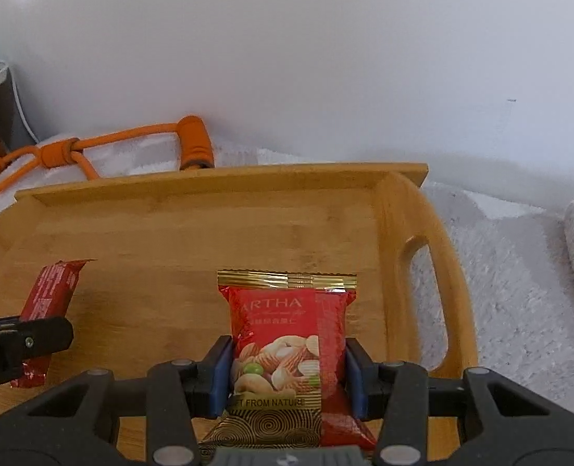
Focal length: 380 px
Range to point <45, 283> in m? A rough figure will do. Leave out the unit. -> 0.20
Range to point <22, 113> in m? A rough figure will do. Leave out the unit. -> 0.57
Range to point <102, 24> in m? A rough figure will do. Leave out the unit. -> 0.37
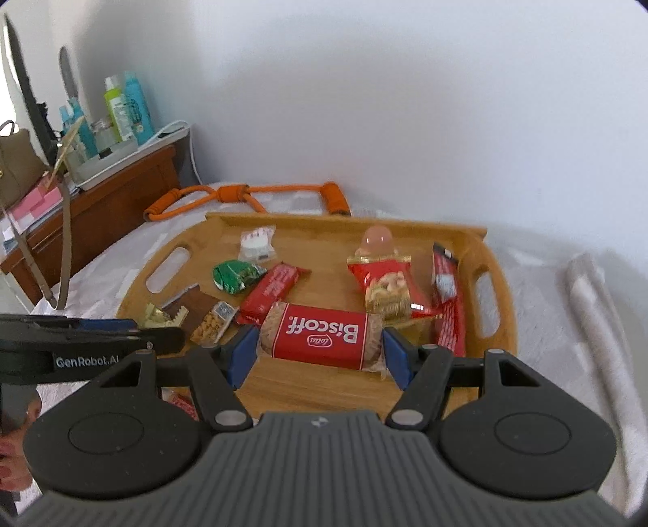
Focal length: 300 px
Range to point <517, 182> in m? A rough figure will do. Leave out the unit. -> 0.31
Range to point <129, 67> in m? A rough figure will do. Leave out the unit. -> 0.63
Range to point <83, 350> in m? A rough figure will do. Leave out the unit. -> 0.10
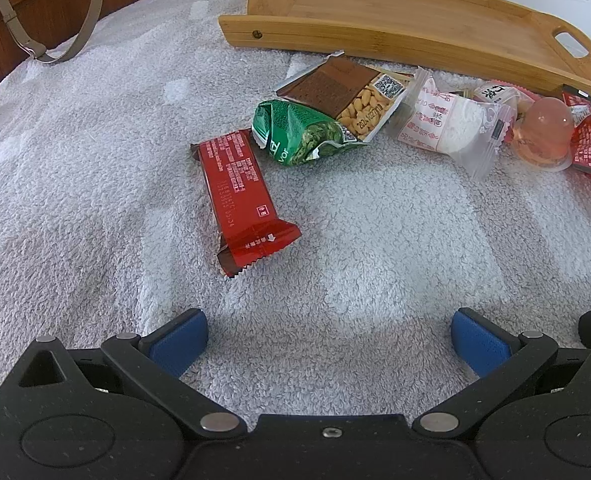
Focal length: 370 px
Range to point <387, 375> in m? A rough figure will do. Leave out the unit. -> 0.14
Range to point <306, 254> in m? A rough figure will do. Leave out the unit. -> 0.17
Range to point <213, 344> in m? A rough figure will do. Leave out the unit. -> 0.15
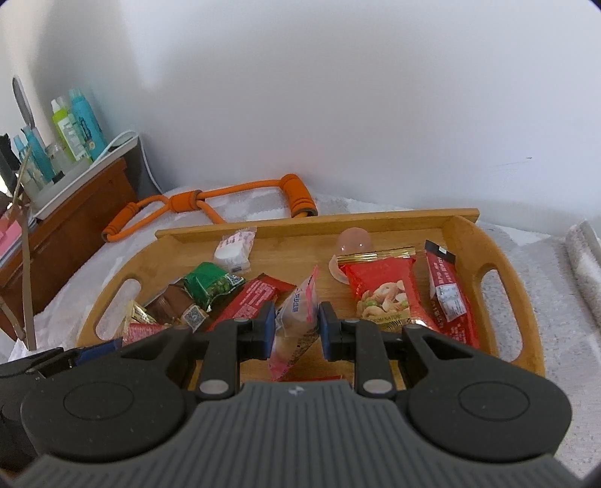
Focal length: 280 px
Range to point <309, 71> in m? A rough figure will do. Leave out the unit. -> 0.29
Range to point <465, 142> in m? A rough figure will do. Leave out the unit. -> 0.25
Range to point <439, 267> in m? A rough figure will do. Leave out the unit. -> 0.19
